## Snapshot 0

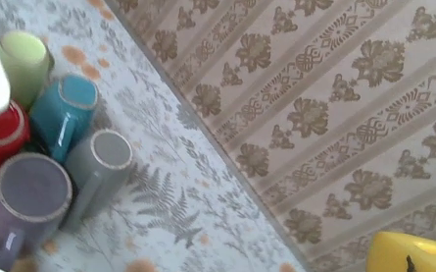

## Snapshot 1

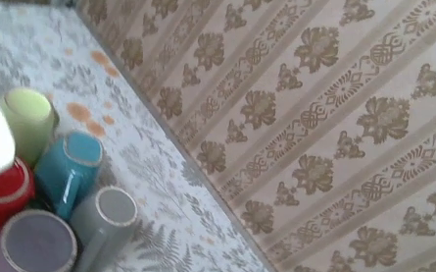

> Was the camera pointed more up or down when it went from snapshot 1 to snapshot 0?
down
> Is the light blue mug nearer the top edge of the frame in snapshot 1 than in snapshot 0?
no
